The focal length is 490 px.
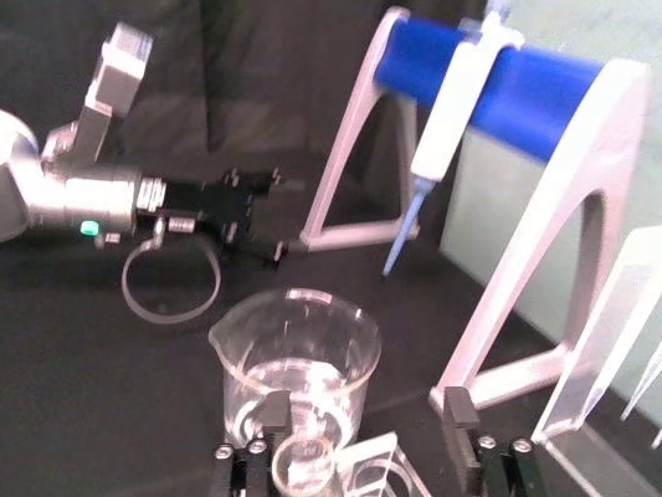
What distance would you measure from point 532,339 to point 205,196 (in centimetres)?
35.1

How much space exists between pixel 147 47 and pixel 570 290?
2.398ft

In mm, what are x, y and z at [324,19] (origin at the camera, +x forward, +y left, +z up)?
(807, 10, 379)

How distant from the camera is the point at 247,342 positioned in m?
0.309

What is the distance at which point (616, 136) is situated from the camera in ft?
1.014

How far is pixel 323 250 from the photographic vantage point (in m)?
0.606

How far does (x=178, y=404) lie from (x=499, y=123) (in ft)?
1.074

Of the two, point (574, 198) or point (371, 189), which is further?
point (371, 189)

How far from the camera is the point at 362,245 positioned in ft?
2.052

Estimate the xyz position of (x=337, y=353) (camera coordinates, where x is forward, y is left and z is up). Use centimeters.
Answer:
(32.9, -0.4, -7.1)

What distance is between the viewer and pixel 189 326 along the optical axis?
1.492 feet

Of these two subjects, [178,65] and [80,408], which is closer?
[80,408]

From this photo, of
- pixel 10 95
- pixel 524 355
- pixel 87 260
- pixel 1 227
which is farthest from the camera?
pixel 10 95

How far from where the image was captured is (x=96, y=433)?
0.346m

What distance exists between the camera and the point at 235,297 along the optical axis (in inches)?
19.70

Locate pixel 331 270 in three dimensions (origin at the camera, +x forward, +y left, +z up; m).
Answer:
(0.571, 0.000, -0.025)

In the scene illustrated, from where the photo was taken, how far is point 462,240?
100.6 centimetres

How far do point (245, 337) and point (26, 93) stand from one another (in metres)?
0.617

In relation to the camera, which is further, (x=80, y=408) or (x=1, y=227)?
(x=1, y=227)

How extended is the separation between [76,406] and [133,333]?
0.087 meters

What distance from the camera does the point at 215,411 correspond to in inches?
14.71

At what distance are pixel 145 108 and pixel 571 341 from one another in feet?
2.241

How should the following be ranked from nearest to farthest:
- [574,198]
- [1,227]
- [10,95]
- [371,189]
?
[574,198] → [1,227] → [10,95] → [371,189]
